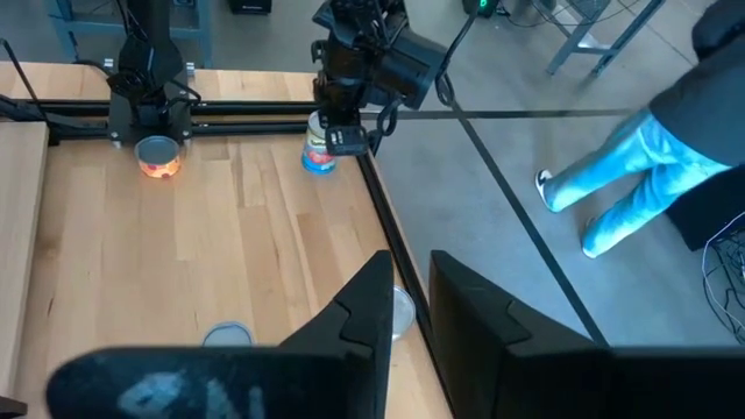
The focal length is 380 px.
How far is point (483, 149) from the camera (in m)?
2.288
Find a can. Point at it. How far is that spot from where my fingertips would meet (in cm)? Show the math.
Where the fingertips would meet: at (408, 271), depth ≈ 10.9 cm
Can: at (156, 149), depth ≈ 61.8 cm
Ahead = object depth - fingertip depth = 61.8 - 10.9 = 50.9 cm
Right of the fingertips ≈ -36.5 cm
Down from the fingertips ≈ -11.3 cm
Straight-line distance = √(ahead² + right² + down²) = √(50.9² + (-36.5)² + (-11.3)²) = 63.6 cm
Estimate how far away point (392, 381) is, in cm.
53.8
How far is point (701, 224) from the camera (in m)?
2.220
